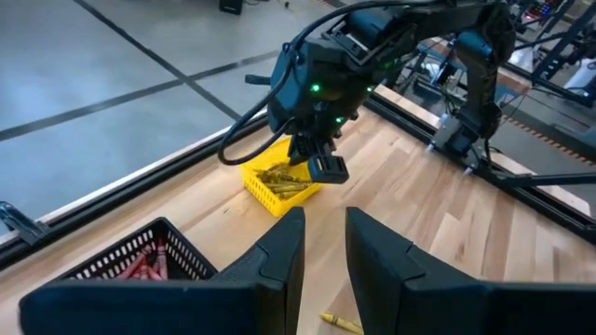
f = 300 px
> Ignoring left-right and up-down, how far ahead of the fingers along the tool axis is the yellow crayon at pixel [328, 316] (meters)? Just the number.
0.22
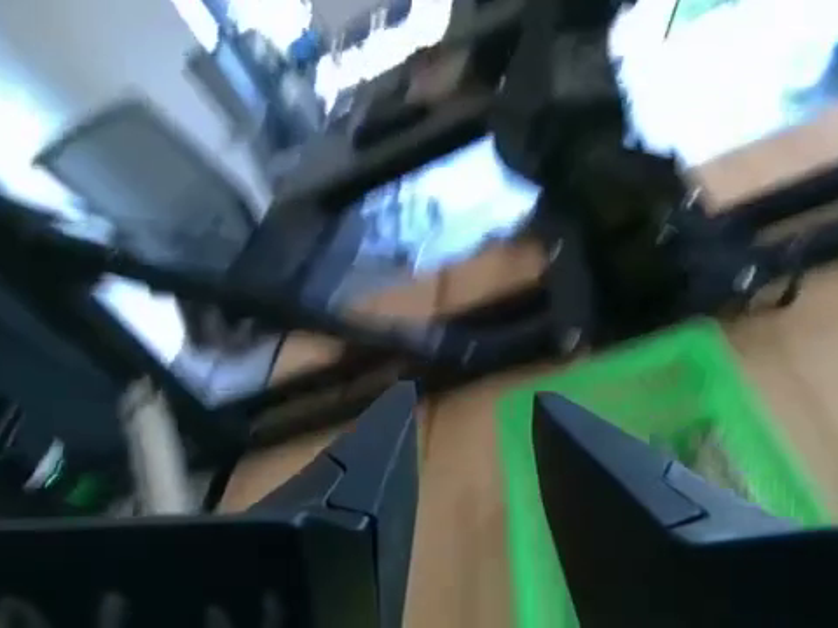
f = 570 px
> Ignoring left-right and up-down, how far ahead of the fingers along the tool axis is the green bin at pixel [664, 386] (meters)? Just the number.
0.17
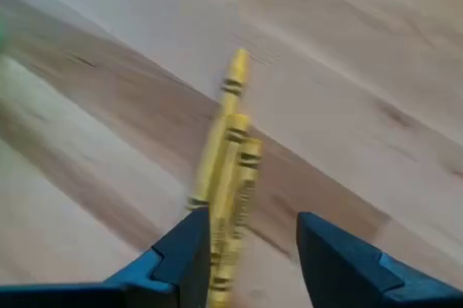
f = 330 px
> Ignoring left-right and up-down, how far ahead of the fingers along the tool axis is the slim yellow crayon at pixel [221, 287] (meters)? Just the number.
0.03
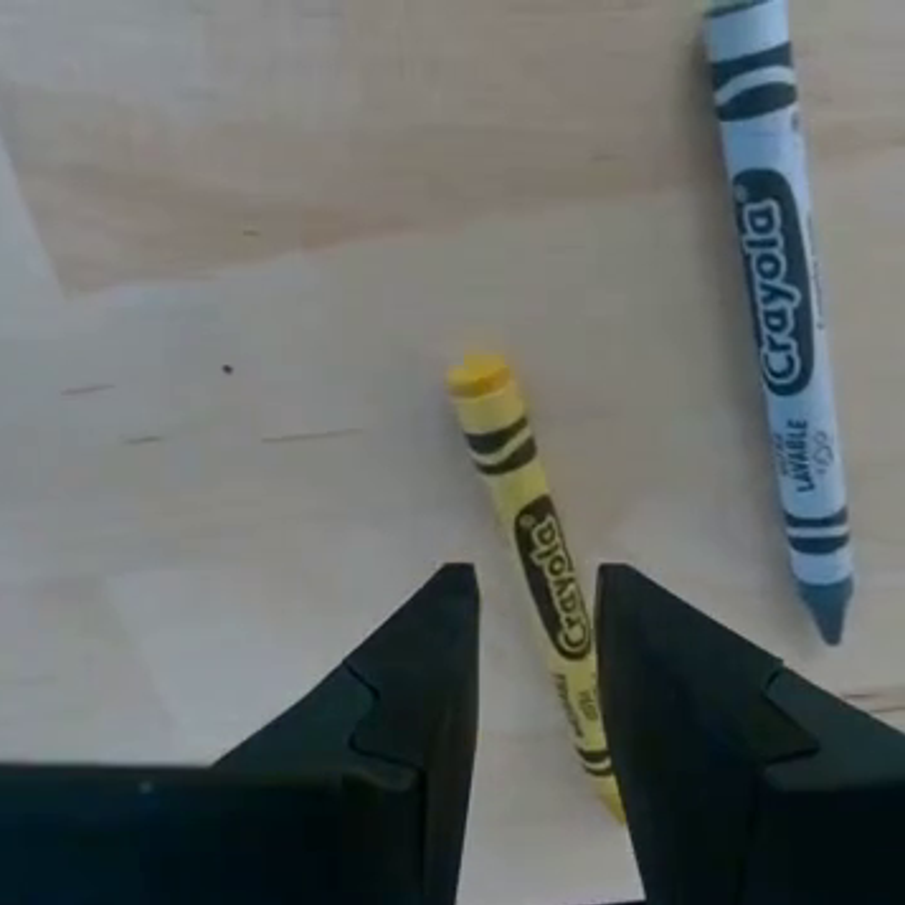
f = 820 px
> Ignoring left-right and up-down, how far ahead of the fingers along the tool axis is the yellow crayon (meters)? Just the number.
0.01
